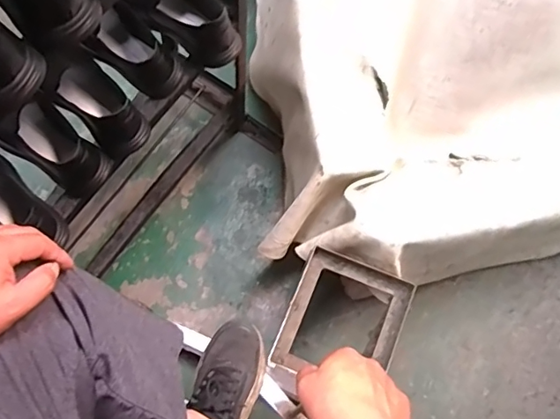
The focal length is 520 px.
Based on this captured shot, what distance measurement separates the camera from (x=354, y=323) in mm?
1150

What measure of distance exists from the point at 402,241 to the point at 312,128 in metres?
0.250

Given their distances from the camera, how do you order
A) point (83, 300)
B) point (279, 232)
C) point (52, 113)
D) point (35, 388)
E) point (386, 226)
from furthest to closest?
point (279, 232), point (386, 226), point (52, 113), point (83, 300), point (35, 388)

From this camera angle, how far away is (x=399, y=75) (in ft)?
3.220

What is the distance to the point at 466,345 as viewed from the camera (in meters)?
1.164

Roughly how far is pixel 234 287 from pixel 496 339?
584 mm

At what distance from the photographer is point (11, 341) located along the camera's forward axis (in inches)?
16.67

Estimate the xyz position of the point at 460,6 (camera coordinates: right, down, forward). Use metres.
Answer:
(0.301, -0.340, 0.907)

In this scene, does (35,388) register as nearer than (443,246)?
Yes

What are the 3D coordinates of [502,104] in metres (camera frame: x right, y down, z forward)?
(0.378, -0.180, 0.927)

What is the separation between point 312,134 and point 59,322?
0.591 meters

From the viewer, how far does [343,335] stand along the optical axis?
1126 mm

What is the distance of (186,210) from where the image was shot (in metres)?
1.219

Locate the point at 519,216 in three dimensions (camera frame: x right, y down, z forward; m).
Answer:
(0.400, 0.012, 0.907)

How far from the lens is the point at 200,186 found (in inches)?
49.11

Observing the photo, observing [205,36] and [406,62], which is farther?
[406,62]

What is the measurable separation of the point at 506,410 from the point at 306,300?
0.545 meters

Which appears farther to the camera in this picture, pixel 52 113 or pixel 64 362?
pixel 52 113

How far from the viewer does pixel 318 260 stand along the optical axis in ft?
3.067

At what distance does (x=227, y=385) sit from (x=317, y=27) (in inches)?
25.84

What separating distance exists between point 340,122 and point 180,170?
378 mm

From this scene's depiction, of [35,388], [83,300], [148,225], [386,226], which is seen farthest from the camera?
[148,225]

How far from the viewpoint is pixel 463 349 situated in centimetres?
116.0
